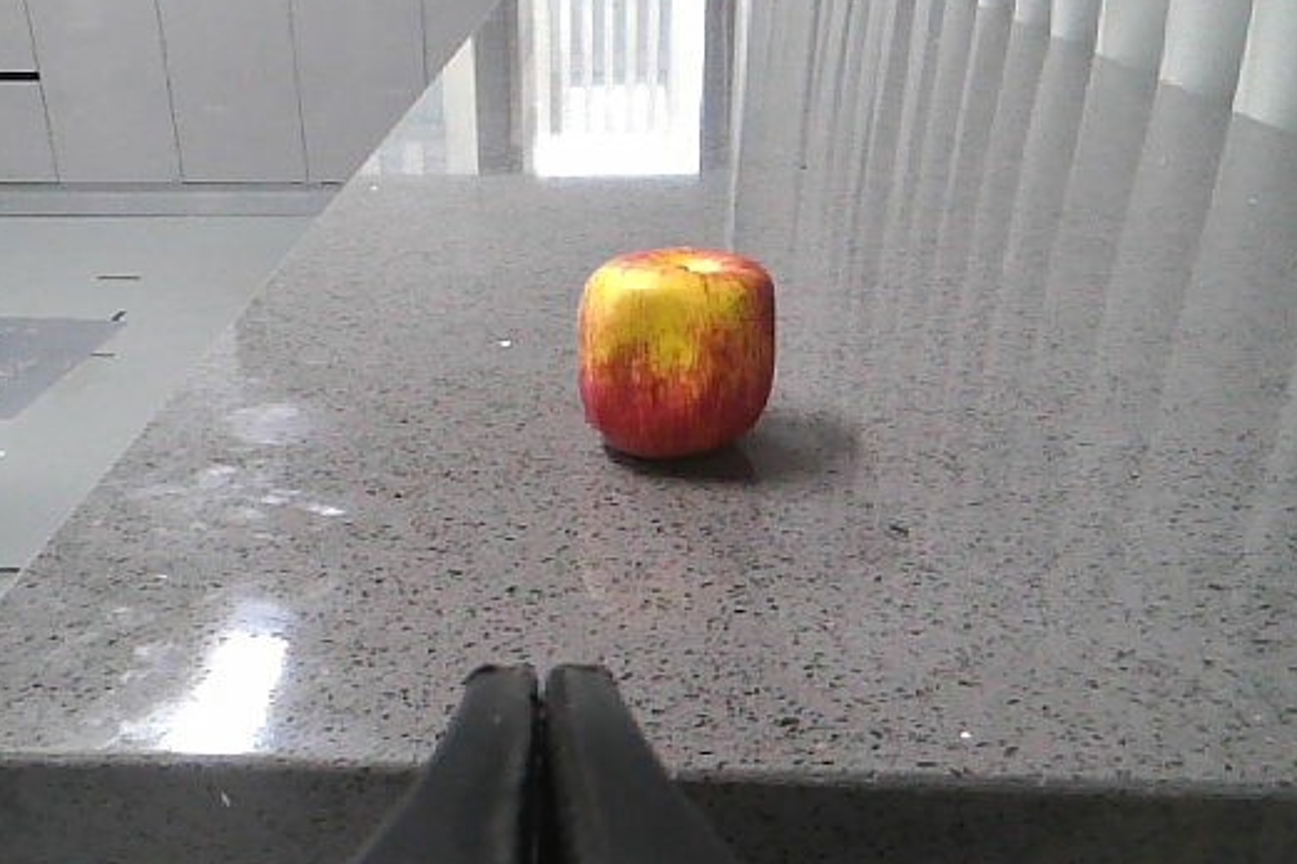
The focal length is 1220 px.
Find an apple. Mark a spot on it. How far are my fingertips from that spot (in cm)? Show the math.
Where the fingertips would meet: pixel (542, 756), depth ≈ 12.0 cm
Apple: pixel (678, 352), depth ≈ 39.1 cm
Ahead = object depth − fingertip depth = 39.1 − 12.0 = 27.1 cm
Right of the fingertips ≈ 4.4 cm
Down from the fingertips ≈ -6.2 cm
Distance = √(ahead² + right² + down²) = √(27.1² + 4.4² + (-6.2)²) = 28.1 cm
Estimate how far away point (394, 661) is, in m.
0.315
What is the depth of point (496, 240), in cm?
68.6
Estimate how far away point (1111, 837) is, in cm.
27.5
